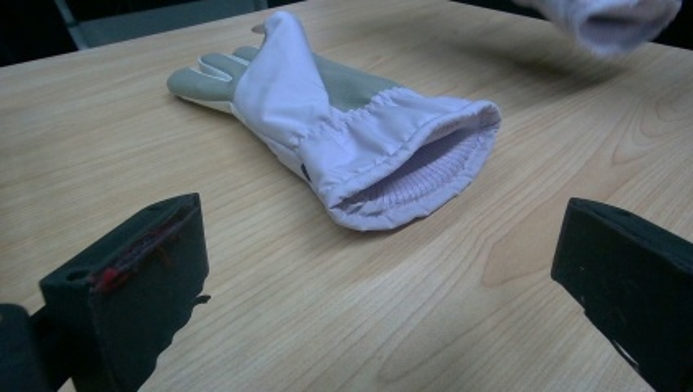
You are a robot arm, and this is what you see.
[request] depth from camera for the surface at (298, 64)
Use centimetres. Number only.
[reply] 22.2
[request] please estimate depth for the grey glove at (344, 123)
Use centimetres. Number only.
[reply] 19.1
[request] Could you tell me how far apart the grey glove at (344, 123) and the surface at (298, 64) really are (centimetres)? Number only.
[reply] 6.0
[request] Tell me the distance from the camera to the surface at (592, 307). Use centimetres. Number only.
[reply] 7.8
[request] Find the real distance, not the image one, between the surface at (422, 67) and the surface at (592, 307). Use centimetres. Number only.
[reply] 28.6
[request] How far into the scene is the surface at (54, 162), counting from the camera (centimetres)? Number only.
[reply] 22.7
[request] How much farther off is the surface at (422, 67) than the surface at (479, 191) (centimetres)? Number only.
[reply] 13.2
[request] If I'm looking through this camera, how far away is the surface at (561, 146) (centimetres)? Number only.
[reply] 22.5
